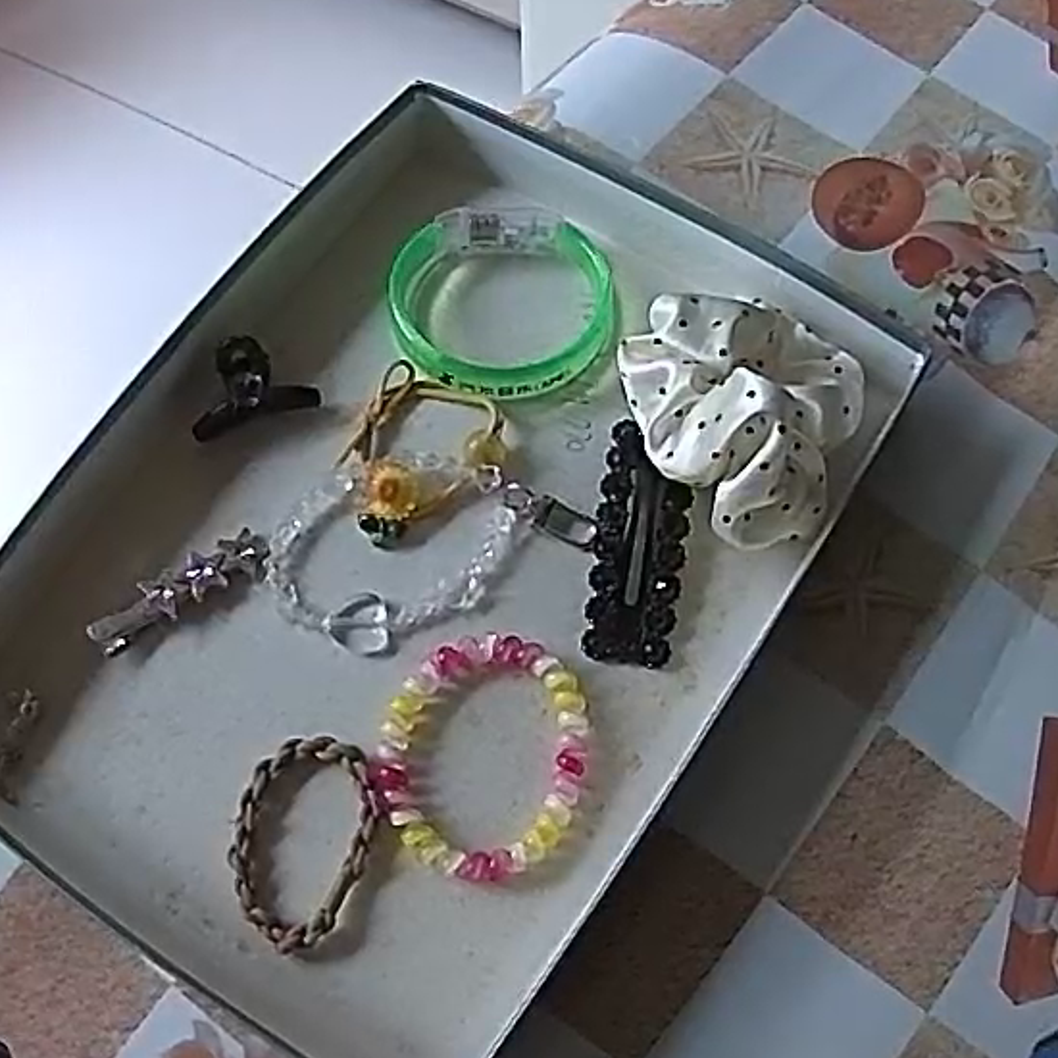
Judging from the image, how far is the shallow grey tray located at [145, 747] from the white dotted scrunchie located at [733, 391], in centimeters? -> 20.9 centimeters
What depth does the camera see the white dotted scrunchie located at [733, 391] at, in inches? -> 12.9 inches
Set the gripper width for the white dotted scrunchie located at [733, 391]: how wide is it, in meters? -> 0.068 meters
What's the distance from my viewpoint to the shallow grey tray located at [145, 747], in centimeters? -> 36.0 centimeters
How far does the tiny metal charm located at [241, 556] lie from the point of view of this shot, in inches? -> 14.5 inches
